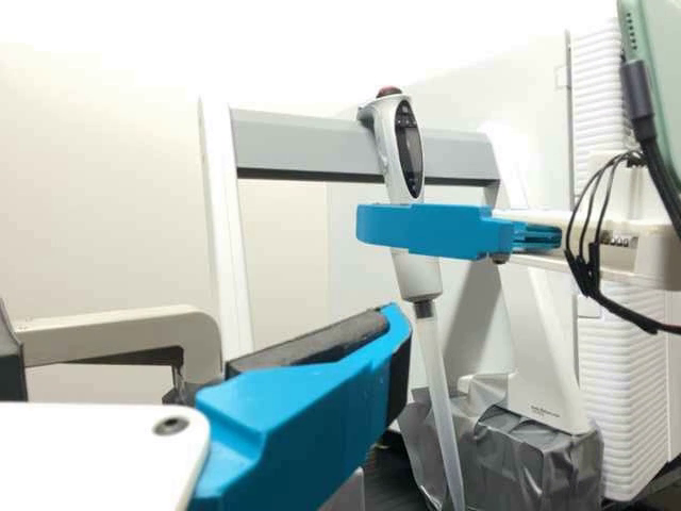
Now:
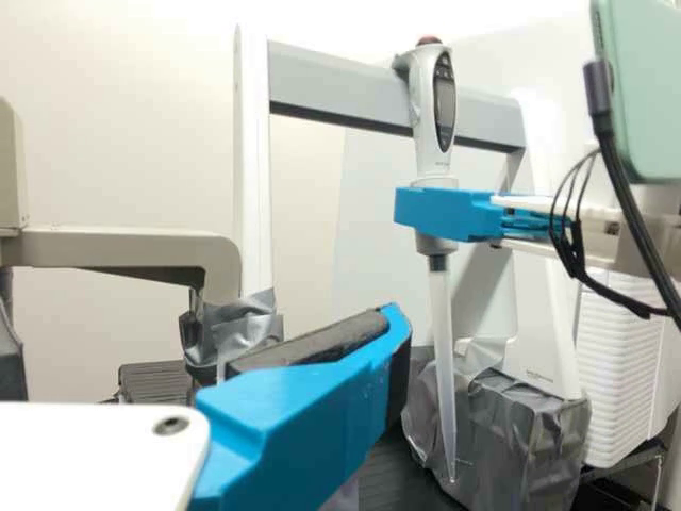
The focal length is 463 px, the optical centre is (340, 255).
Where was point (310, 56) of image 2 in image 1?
[274, 119]
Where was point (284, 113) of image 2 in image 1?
[253, 177]
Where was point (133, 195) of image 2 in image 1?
[124, 259]
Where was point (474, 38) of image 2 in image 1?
[438, 78]
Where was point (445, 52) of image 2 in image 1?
[404, 101]
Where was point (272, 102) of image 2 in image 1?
[240, 168]
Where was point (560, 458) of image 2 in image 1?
[577, 497]
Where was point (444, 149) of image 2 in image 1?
[415, 195]
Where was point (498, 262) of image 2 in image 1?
[490, 298]
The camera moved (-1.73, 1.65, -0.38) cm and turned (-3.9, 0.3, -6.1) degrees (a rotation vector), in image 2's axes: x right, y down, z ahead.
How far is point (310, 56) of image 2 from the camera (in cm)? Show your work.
Match in image 1: (274, 119)
Lens distortion: small
With the camera's turn undone = (274, 119) rotated by (3.9, -0.3, 6.1) degrees = (287, 77)
Parallax in x = 287 - 310 = -23 px
Pixels from centre = 287 - 340 = -53 px
Depth = (focal length · move right - pixels from centre · move ahead) / parallax = (463 · (-1.73) - (-53) · (-0.38)) / (-23) = (-800.99 - 20.14) / (-23) = -821.13 / (-23) = 35.7 cm
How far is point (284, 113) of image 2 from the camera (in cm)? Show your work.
Match in image 1: (253, 177)
Lens distortion: small
With the camera's turn undone = (253, 177) rotated by (3.9, -0.3, 6.1) degrees = (260, 135)
Parallax in x = 260 - 284 = -24 px
Pixels from centre = 260 - 340 = -80 px
Depth = (focal length · move right - pixels from centre · move ahead) / parallax = (463 · (-1.73) - (-80) · (-0.38)) / (-24) = (-800.99 - 30.4) / (-24) = -831.39 / (-24) = 34.6 cm
